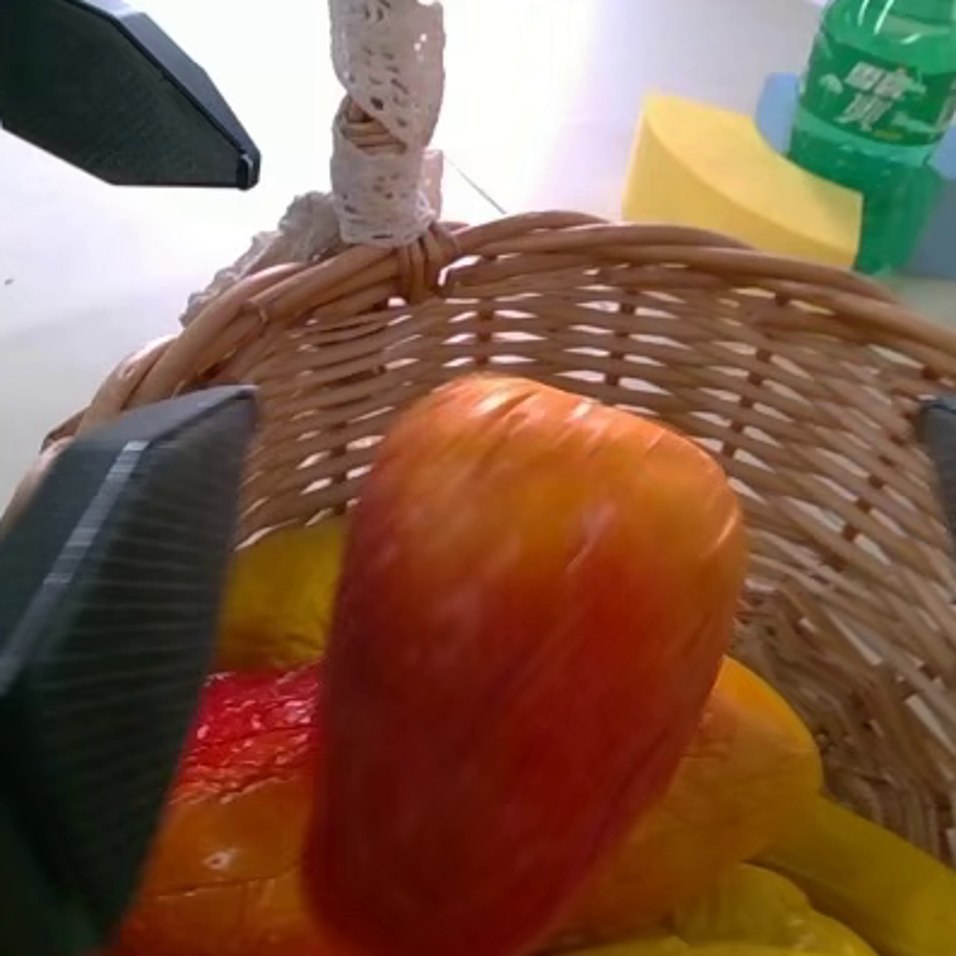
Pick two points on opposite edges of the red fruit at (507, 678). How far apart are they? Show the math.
Physical size ≈ 4.3 cm
Edges: (327, 647), (700, 713)
Apparent size = √((700 − 327)² + (713 − 647)²) = 379 px
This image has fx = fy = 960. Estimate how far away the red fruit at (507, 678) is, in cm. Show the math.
Depth = focal length × physical size ÷ apparent size = 960 × 4.3 ÷ 379 = 10.9 cm
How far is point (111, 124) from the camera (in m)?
0.149
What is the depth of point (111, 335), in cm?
31.7
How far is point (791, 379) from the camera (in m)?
0.217
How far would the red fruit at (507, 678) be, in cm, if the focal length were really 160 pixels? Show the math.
Depth = focal length × physical size ÷ apparent size = 160 × 4.3 ÷ 379 = 1.8 cm
